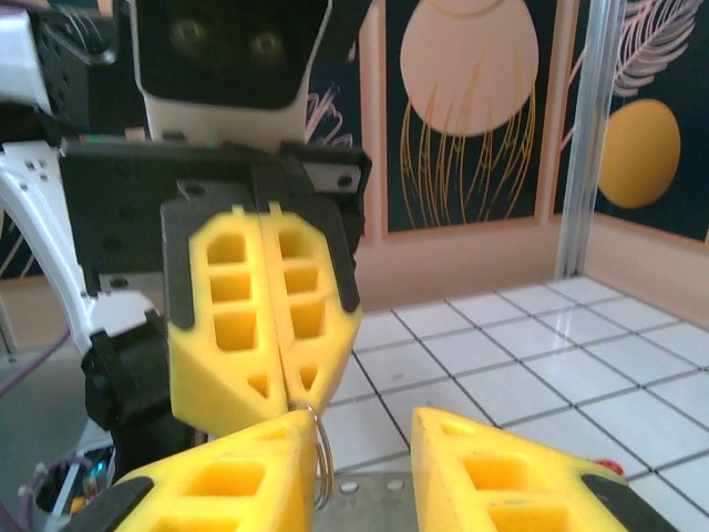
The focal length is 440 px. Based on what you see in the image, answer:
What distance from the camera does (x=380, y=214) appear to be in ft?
2.499

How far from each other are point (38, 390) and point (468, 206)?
720 mm

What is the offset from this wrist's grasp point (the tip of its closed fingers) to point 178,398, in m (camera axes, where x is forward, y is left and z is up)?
(0.017, 0.046, 0.002)

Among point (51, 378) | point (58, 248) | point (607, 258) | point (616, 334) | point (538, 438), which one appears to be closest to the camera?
point (58, 248)

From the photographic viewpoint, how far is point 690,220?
26.52 inches

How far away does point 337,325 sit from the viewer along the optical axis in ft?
0.383

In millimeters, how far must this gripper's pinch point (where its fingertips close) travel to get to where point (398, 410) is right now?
427

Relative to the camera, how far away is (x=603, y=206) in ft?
2.706

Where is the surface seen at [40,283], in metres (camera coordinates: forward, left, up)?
(0.638, 0.462, -0.018)

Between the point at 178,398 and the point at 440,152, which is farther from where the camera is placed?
the point at 440,152

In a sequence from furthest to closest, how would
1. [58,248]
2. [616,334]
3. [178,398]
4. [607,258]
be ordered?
[607,258]
[616,334]
[58,248]
[178,398]

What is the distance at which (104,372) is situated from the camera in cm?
35.3

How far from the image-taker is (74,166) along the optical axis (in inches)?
4.63

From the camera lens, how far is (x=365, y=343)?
64.3cm

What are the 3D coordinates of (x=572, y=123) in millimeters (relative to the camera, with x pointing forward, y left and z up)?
(811, -407, 274)

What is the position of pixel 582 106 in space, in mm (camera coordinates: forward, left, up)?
(793, -417, 299)

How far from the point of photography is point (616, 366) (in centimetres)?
56.0

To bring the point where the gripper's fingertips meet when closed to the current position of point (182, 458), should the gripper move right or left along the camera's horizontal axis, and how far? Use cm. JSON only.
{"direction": "left", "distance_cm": 3.0}

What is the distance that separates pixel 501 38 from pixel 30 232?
724 millimetres

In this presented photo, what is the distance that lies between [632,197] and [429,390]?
0.536 m

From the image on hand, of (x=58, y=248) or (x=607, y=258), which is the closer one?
(x=58, y=248)

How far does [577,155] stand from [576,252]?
193mm

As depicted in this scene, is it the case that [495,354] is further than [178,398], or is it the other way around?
[495,354]

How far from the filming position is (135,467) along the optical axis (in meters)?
0.398

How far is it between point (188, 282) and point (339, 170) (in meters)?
0.077

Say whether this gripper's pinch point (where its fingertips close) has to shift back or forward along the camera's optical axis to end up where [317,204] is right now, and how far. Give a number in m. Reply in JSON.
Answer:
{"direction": "forward", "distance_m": 0.041}

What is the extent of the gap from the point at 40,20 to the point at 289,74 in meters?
0.201
